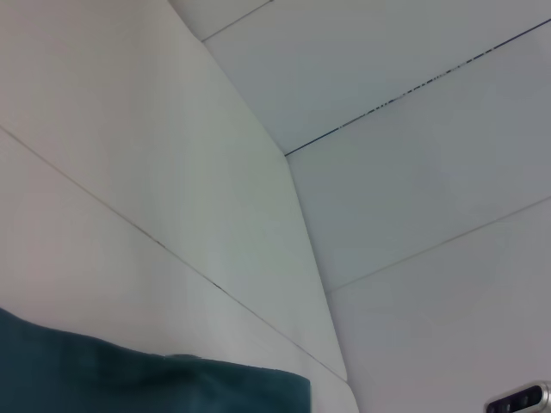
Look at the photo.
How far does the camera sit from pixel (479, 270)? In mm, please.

968 mm

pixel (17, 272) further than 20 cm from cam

yes

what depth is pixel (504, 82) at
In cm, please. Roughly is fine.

111 cm

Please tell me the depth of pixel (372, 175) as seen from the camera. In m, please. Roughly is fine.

1.17 m

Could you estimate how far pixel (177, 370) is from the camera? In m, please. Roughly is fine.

0.41 m

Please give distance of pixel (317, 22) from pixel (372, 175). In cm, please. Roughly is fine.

35 cm

